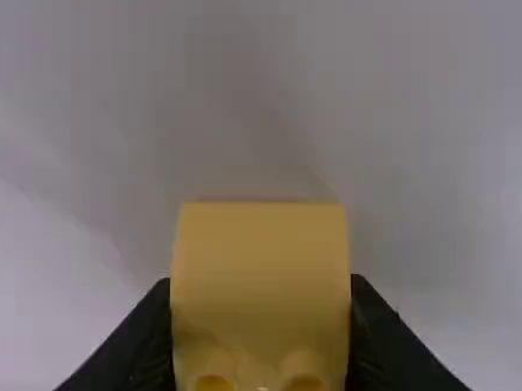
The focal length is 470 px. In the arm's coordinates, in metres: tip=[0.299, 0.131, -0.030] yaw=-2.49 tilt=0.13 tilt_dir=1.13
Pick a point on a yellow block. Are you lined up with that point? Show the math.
Yellow block: pixel (260, 282)
Spot straight below the gripper: (264, 302)
Offset right in the image ≈ 0.001 m
Offset up in the image ≈ 0.016 m
Image right, in the arm's axes = (cos(yaw), sin(yaw)) = (cos(-2.49), sin(-2.49)) = (-0.795, -0.606)
Image up, in the arm's axes = (-sin(yaw), cos(yaw)) = (0.606, -0.795)
Move = offset right × image right + offset up × image up = 0.001 × (-0.795, -0.606) + 0.016 × (0.606, -0.795) = (0.009, -0.013) m
Target = tip + move = (0.299, 0.131) + (0.009, -0.013) = (0.308, 0.118) m
Distance to move = √(0.009² + (-0.013)²) = 0.016 m
Lined up (within 0.02 m)? 0.016 < 0.02, so yes
